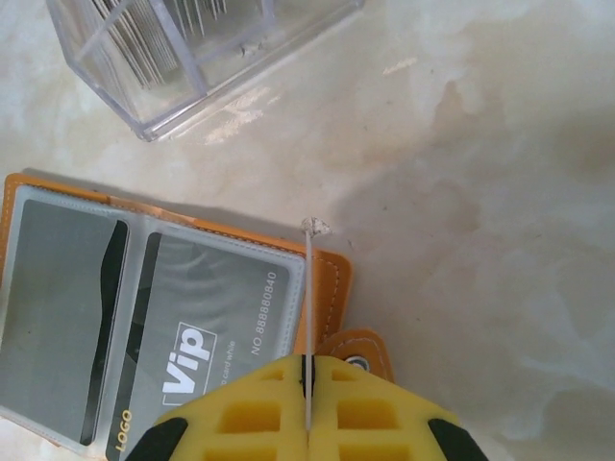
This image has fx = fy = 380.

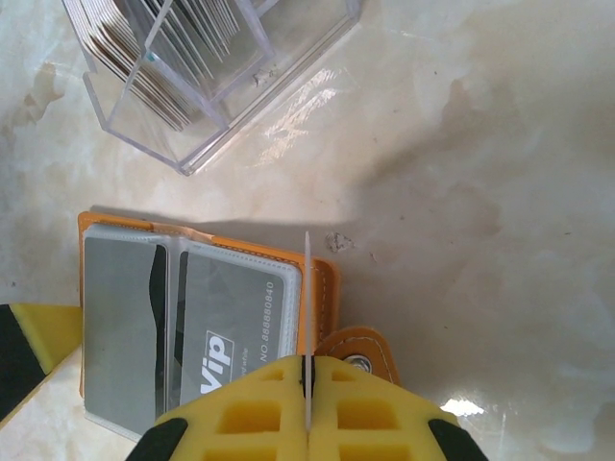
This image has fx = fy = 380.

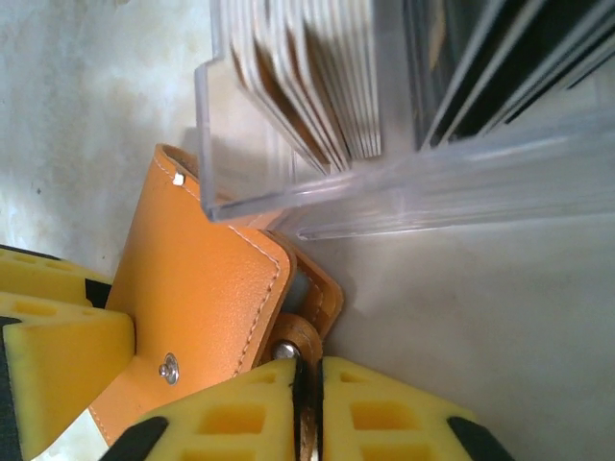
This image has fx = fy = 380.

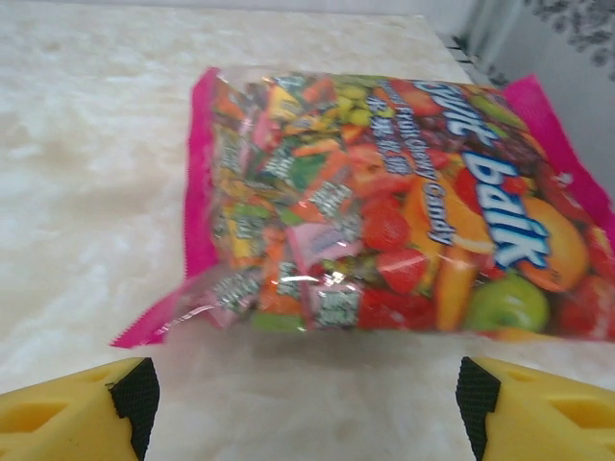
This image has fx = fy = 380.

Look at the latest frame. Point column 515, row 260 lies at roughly 17.0 cm from the camera.
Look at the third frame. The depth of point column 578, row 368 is 6.7 cm.
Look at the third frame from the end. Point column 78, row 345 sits 18.4 cm from the camera.
